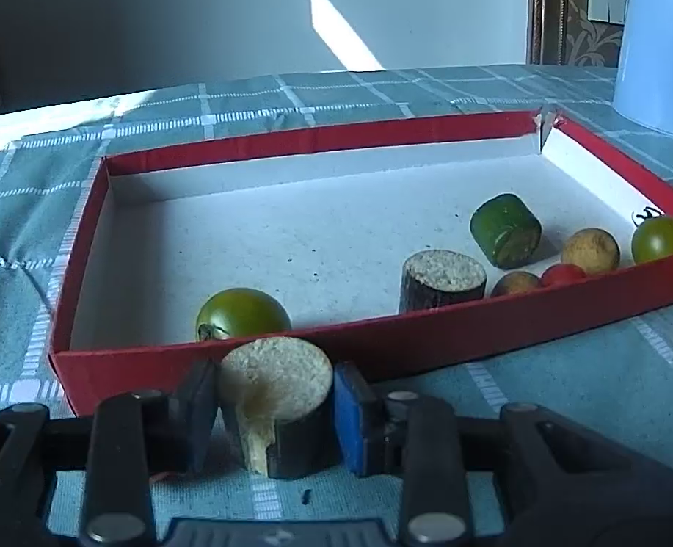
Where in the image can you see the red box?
[219,368]

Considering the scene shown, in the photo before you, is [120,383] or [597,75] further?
[597,75]

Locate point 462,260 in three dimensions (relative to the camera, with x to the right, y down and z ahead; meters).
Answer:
(0.050, -0.005, 0.214)

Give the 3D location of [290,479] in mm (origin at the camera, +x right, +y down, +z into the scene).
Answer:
(-13, 65, 163)

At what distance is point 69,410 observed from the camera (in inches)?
7.10

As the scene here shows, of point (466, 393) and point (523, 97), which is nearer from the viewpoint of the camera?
point (466, 393)

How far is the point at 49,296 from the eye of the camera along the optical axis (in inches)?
9.43

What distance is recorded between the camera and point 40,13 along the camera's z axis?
0.976m

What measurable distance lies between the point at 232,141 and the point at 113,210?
0.083m

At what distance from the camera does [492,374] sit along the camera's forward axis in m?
0.203

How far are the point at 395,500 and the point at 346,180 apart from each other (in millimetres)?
224

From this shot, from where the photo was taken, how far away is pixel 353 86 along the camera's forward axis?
56.5 cm

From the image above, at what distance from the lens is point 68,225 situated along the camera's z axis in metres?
0.298

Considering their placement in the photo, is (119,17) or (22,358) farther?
(119,17)

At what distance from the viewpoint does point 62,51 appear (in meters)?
1.027

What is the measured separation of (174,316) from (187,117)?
30.3cm

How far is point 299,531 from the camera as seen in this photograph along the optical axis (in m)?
0.062

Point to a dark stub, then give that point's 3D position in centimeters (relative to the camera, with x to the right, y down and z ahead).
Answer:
(285, 412), at (-1.4, 3.8, 14.7)

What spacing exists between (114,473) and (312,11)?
108.4 cm
